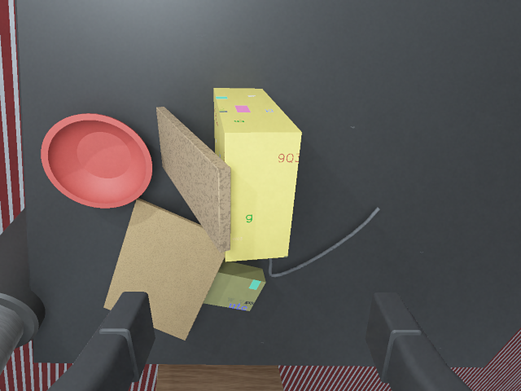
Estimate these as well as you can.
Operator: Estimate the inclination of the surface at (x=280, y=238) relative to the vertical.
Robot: 90 degrees
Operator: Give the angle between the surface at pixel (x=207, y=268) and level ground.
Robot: 17 degrees
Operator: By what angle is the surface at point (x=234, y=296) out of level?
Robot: 0 degrees
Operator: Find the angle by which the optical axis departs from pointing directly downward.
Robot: 31 degrees
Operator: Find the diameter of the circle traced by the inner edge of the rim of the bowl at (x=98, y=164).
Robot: 3 inches
